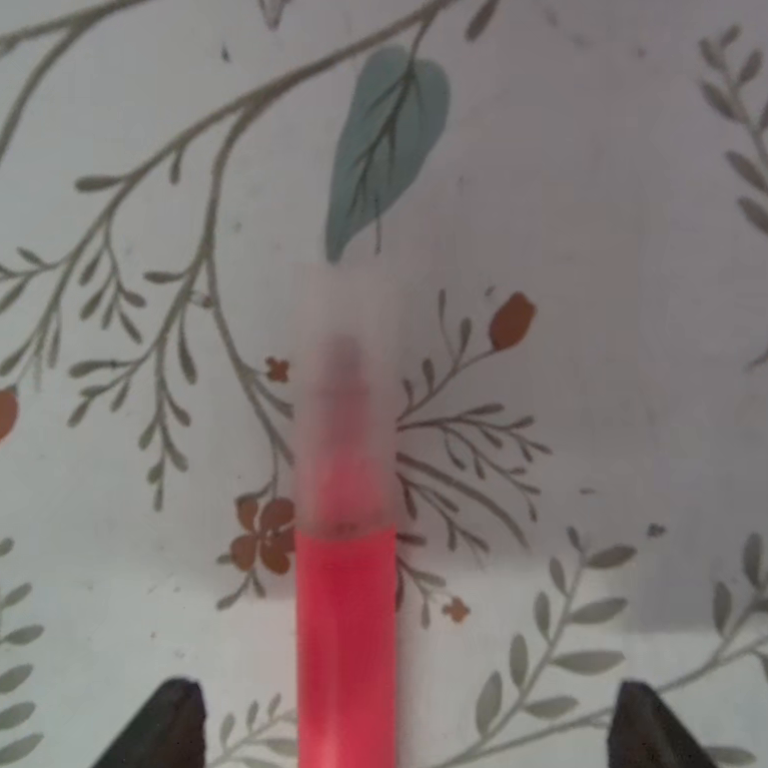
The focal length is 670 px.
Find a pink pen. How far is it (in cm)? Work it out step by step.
Position in the image: (343, 486)
Edge pixels: (296, 616), (394, 616)
Size in pixels = 394 − 296 = 98 px
True size ≈ 1.5 cm
Distance = focal length × true size ÷ size in pixels = 670 × 1.5 ÷ 98 = 10.3 cm
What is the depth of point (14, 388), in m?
0.109
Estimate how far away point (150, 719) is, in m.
0.083
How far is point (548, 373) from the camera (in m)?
0.104
